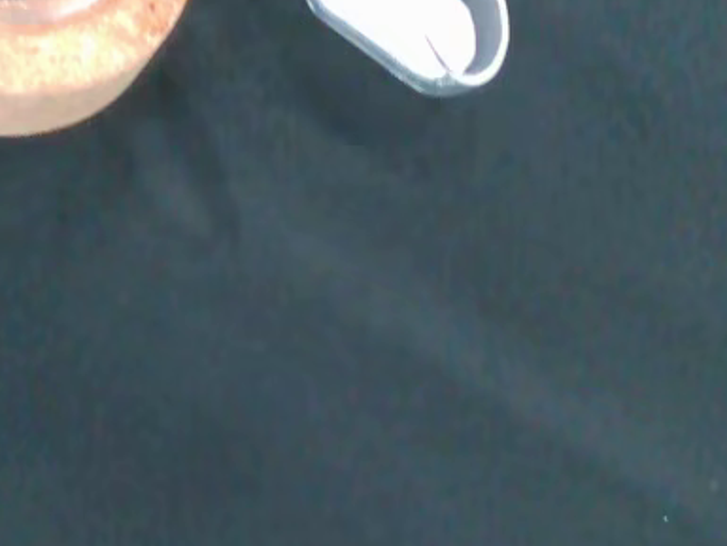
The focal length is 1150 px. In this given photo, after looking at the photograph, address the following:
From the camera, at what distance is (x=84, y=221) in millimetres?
253

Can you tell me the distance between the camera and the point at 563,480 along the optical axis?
0.297 meters

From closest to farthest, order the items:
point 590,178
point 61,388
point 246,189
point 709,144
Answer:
point 61,388, point 246,189, point 590,178, point 709,144

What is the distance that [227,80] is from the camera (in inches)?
10.86

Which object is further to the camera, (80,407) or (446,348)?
(446,348)

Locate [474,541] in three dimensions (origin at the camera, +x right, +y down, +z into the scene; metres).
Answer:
(0.027, 0.065, 0.282)

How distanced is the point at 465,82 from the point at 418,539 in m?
0.112

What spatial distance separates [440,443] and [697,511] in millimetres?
79

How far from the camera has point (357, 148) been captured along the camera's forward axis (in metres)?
0.289

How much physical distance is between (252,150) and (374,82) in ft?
0.134

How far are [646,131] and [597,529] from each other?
0.113m

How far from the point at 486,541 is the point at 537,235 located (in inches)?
3.19

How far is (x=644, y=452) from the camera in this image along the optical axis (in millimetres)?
311

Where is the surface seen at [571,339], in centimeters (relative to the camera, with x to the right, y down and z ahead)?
(5.4, 1.7, 30.7)

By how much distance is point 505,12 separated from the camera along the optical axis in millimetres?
298

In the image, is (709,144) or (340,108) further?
(709,144)

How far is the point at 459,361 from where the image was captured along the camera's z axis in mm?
290

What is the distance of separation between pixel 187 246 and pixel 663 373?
0.138 m

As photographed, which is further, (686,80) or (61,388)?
(686,80)

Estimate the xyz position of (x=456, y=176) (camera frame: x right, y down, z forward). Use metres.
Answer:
(0.024, -0.025, 0.301)

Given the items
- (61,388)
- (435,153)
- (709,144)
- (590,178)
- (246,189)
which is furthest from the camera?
(709,144)

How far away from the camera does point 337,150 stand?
0.939 ft

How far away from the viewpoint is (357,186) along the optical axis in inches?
11.29
